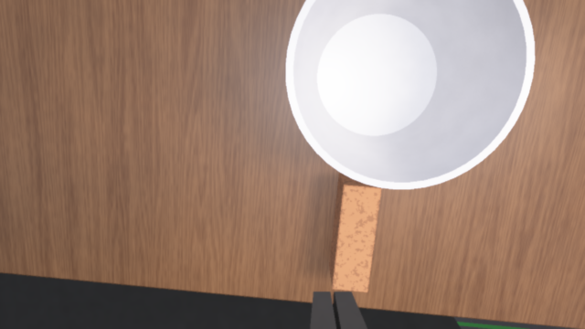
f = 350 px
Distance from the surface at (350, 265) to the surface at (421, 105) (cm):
13.7
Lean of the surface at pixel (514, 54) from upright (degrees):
4
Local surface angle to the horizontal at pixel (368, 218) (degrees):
0
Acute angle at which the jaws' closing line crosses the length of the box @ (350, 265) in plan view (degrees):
85
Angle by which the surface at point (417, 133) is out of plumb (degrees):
14
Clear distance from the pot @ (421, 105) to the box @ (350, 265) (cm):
2.0
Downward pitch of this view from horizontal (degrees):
78
